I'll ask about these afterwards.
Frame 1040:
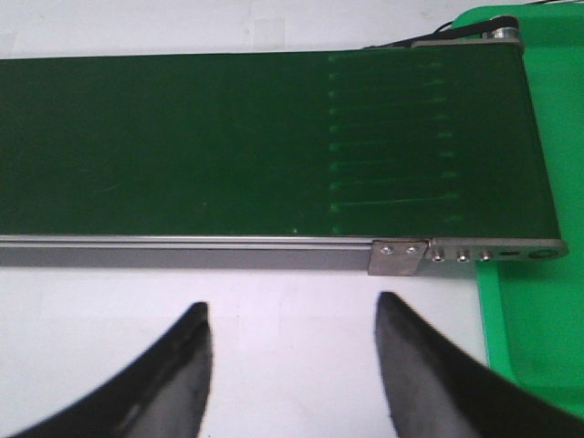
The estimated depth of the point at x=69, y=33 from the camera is 18 inches.
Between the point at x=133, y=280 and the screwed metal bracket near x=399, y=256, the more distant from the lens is the point at x=133, y=280.
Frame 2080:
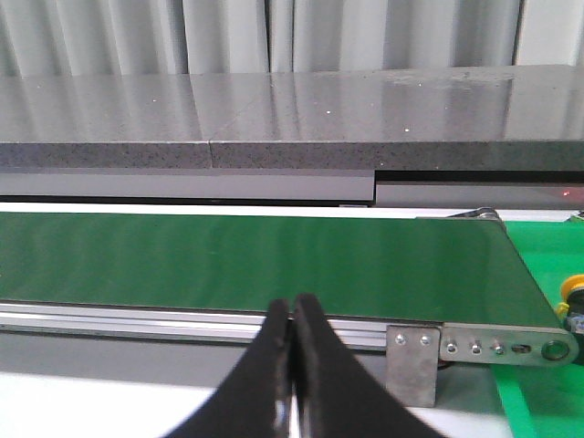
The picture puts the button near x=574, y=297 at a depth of 15 inches.
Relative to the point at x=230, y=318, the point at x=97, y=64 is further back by 39 inches.
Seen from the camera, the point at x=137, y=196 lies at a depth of 26 inches.
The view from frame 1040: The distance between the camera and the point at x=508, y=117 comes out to 12 inches.
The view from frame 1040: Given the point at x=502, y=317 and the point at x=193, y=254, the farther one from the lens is the point at x=193, y=254.
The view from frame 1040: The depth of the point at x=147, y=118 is 13 inches.
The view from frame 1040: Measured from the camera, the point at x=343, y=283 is 13 inches away.
